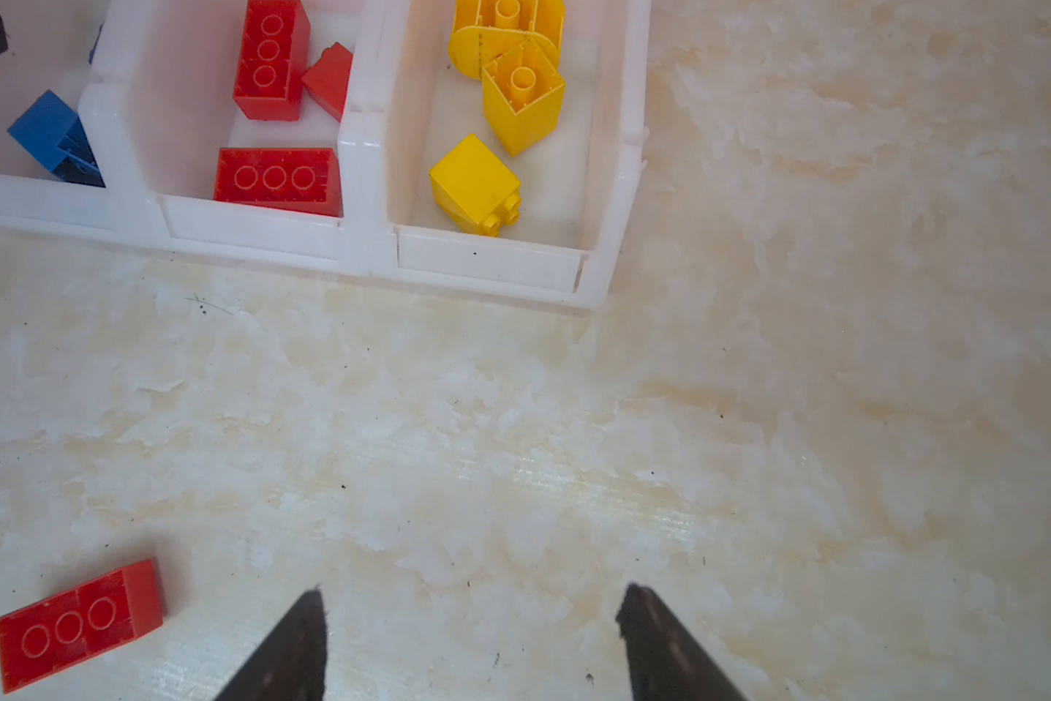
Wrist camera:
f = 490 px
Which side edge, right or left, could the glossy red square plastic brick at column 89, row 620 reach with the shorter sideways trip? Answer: Left
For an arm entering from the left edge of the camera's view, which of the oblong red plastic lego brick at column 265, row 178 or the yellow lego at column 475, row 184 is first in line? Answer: The oblong red plastic lego brick
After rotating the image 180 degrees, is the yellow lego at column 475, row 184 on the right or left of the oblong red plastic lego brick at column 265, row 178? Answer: Left
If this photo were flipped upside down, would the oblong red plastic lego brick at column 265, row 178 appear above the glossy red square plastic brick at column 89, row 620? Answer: No
